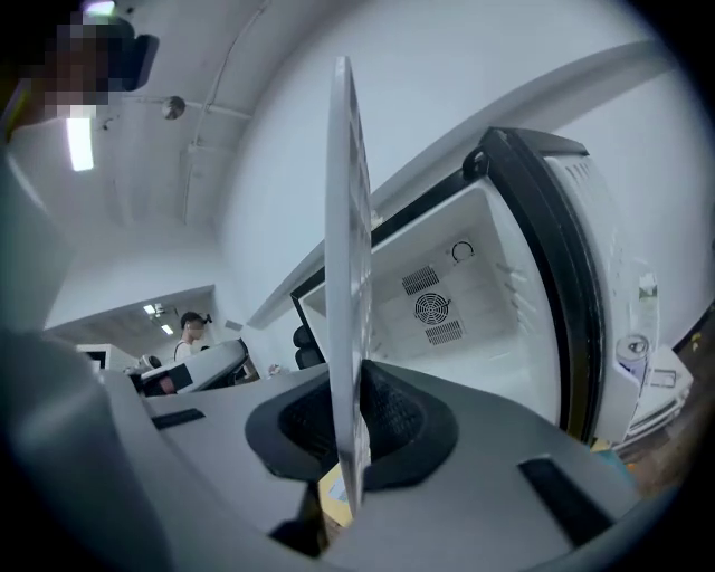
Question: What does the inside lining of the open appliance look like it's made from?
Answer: It looks like smooth white plastic.

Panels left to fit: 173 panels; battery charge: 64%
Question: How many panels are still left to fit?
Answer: There are 173 panels left to fit.

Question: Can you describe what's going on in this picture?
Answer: A gripper is seen through a round fisheye view, with a thin white panel standing upright between its jaws. Behind it, a white box-like appliance with dark trim stands open, showing vents and a round fan grille inside. The room has pale walls, and a person is visible in the background on the left.

Question: distance from point [322, 189] to the fridge at [447, 302]?
Answer: 679 millimeters

Question: Which is further into the scene, the fridge at [447, 302] or point [322, 189]?
Answer: Point [322, 189]

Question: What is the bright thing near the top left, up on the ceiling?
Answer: A ceiling light

